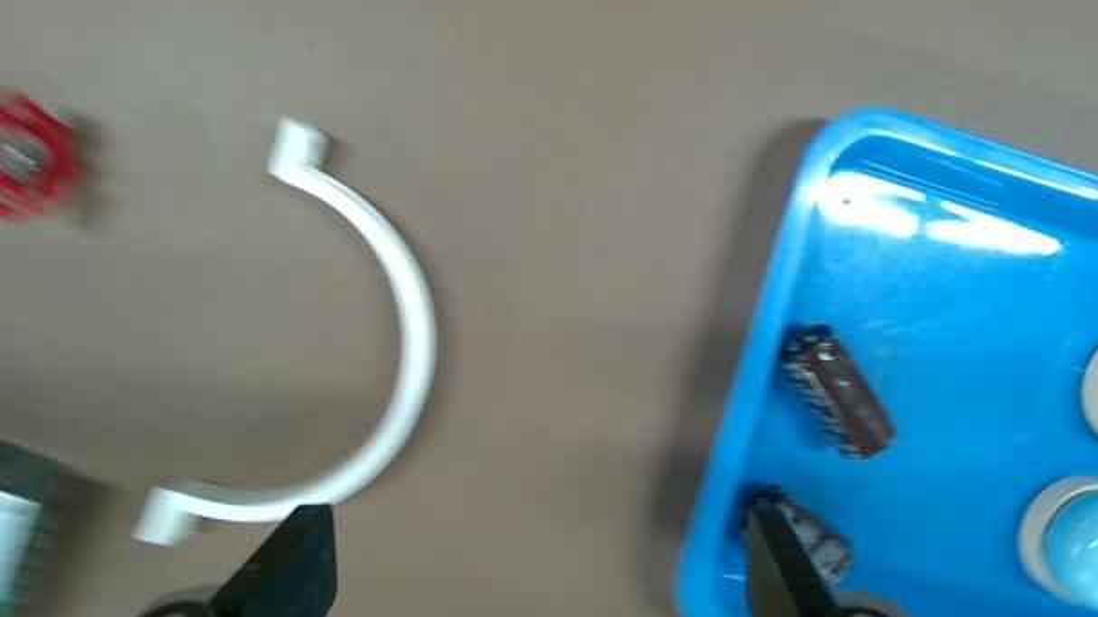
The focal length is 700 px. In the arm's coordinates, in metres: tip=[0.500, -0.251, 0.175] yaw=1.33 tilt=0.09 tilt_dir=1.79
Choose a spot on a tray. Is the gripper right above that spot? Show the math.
Tray: pixel (941, 294)
Spot straight below the gripper: (534, 392)
Offset right in the image ≈ 0.208 m
Offset up in the image ≈ 0.043 m
Image right, in the arm's axes = (cos(yaw), sin(yaw)) = (cos(1.33), sin(1.33)) = (0.238, 0.971)
Image up, in the arm's axes = (-sin(yaw), cos(yaw)) = (-0.971, 0.238)
Move = offset right * image right + offset up * image up = 0.208 * (0.238, 0.971) + 0.043 * (-0.971, 0.238) = (0.008, 0.212) m
New position = tip + move = (0.500, -0.251) + (0.008, 0.212) = (0.508, -0.039) m
Length of the move = sqrt(0.008^2 + 0.212^2) = 0.212 m
Lined up (within 0.02 m)? 0.212 >= 0.02, so no
